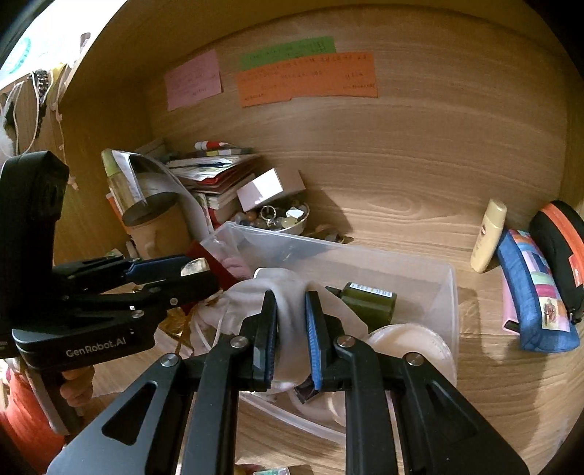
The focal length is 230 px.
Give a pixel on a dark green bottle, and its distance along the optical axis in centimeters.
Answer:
(368, 297), 19.3 centimeters

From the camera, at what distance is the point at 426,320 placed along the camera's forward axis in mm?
196

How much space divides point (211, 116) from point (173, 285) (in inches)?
13.05

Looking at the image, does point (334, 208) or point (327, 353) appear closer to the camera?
point (327, 353)

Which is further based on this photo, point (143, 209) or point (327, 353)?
point (143, 209)

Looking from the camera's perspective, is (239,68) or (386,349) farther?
(239,68)

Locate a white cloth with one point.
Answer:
(288, 292)

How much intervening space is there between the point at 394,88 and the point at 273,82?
16.8cm

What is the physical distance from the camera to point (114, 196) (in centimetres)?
27.8

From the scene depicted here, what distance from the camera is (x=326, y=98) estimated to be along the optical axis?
25.3 centimetres

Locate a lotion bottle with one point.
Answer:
[487, 234]

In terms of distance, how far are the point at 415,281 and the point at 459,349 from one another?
9.2cm

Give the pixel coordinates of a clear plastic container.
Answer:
(449, 289)

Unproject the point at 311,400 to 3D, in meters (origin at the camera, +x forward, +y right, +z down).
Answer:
(0.130, 0.017, 0.110)

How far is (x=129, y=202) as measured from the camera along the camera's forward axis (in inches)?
11.77

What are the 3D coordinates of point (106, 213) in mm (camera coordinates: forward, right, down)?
(339, -365, -60)

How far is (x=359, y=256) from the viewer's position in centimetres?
20.7

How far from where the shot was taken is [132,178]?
21.9 cm

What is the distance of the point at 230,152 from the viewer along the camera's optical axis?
0.306m

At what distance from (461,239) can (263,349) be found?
1.107 feet

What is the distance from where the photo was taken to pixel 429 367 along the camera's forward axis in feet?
0.196
